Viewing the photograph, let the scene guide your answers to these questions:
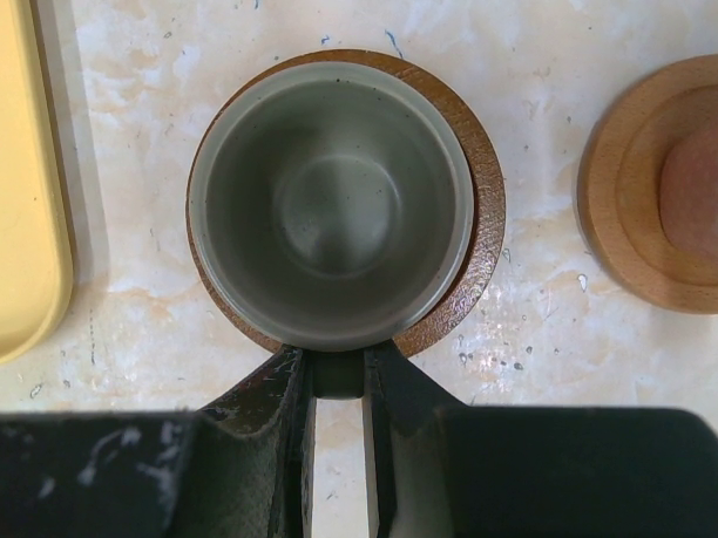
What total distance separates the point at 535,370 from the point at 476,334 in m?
0.03

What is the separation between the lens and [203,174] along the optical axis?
0.361 feet

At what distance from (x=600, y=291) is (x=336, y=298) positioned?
0.10 m

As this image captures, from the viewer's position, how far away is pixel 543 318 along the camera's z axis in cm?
17.0

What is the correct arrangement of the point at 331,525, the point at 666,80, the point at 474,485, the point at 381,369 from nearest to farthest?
the point at 474,485 < the point at 331,525 < the point at 381,369 < the point at 666,80

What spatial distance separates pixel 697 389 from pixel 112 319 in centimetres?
22.2

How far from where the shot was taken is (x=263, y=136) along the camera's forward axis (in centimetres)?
12.0

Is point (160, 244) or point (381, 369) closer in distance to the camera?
point (381, 369)

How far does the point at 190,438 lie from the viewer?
0.03 meters

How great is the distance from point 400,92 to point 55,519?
102mm

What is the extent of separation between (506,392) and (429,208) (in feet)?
0.29

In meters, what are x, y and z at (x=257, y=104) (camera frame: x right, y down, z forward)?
(-0.024, -0.039, 0.108)

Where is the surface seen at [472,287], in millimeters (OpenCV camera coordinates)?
(39, 7, 159)

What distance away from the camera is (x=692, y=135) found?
0.15 m

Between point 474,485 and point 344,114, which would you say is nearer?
point 474,485

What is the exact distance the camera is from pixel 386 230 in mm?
143

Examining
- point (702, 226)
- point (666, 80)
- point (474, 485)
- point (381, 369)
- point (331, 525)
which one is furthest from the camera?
point (666, 80)

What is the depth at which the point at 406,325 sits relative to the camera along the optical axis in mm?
112

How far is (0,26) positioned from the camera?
164 mm

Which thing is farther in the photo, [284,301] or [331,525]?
[284,301]

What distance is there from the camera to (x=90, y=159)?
0.17m

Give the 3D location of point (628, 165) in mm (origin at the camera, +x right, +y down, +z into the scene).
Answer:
(93, -36, 159)
